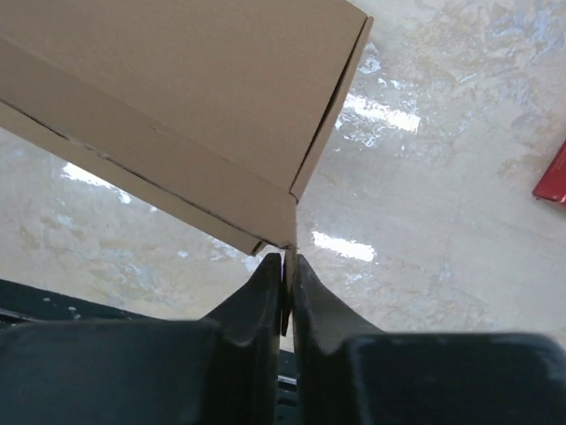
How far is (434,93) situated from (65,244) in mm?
356

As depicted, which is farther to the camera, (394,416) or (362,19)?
(362,19)

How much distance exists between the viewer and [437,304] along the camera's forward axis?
1.166ft

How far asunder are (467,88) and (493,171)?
7.8 centimetres

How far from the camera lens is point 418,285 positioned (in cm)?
35.1

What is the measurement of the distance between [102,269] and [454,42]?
36.9 centimetres

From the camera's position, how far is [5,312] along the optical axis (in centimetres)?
35.2

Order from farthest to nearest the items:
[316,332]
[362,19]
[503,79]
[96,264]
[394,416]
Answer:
[96,264]
[503,79]
[362,19]
[316,332]
[394,416]

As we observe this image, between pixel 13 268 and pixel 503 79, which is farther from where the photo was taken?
pixel 13 268

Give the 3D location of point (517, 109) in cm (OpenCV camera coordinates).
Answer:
(20.4, -8.9, 31.4)

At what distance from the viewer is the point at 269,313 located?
0.281 ft

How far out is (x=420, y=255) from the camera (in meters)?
0.34

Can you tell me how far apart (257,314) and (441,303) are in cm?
32.2

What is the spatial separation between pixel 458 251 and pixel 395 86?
16.3cm

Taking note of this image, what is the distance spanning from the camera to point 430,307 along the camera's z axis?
0.36m

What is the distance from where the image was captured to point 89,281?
1.134 feet

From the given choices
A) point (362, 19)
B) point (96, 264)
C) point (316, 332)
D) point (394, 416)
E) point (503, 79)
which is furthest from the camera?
point (96, 264)

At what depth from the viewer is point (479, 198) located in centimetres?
33.2

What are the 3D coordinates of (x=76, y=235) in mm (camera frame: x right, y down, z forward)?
(-189, 21, 336)

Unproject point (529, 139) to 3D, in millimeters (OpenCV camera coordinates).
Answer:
(219, -65, 320)

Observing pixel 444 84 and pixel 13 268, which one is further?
pixel 13 268

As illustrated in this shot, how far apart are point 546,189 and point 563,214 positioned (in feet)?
0.14

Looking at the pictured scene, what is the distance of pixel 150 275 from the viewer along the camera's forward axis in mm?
345
